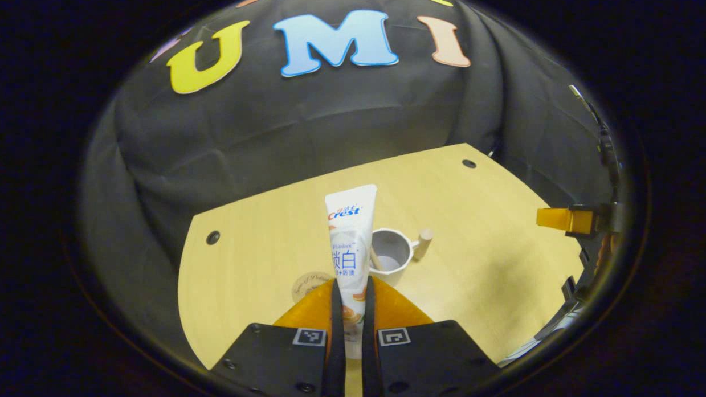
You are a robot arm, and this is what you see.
What's the z-distance of the pale wooden table near (489, 265) from the camera (inches)?
11.2
How much depth separates the spot at (302, 330) from the spot at (347, 150) (inches)?
22.6
how far the white toothpaste tube near (350, 230) from the pale wooden table near (489, 265)
(in inches)
14.7
What's the depth to the white toothpaste tube near (350, 230) (inches)?
4.6
